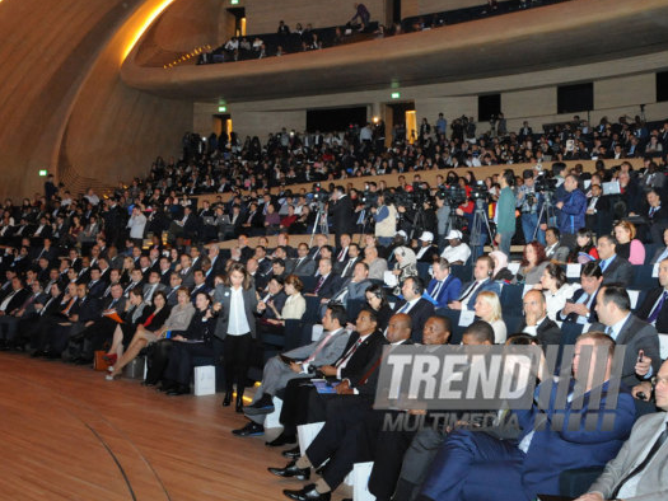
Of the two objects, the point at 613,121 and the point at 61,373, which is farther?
the point at 613,121

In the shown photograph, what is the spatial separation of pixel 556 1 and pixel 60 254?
35.2 feet

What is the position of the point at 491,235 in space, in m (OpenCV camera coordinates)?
(1.98, -0.18, 9.62)

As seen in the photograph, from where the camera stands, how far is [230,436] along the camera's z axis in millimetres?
5551

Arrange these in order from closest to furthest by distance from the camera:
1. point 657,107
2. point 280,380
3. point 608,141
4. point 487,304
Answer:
point 487,304 → point 280,380 → point 608,141 → point 657,107

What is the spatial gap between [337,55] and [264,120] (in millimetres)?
4624

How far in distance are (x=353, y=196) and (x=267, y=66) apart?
28.3 ft

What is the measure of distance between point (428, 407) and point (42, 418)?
3.46 meters

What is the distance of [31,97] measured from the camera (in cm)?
1895

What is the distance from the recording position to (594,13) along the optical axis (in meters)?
14.3

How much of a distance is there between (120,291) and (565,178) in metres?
5.46

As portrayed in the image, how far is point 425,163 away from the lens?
1574 cm

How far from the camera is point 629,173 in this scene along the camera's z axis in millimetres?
9100

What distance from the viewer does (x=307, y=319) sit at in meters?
7.67

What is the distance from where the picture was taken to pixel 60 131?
19.9 m

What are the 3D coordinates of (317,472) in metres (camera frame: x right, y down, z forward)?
(-0.09, 1.23, 4.26)

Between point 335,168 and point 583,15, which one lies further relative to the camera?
point 335,168

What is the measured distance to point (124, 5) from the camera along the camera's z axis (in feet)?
63.3

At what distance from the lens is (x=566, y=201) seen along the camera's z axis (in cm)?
854

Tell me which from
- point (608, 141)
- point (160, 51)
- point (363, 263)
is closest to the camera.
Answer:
point (363, 263)

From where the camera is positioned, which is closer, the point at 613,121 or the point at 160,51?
the point at 613,121

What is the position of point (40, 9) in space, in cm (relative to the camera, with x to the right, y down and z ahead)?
(-670, -550, 1731)

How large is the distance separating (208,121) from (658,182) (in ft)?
53.0
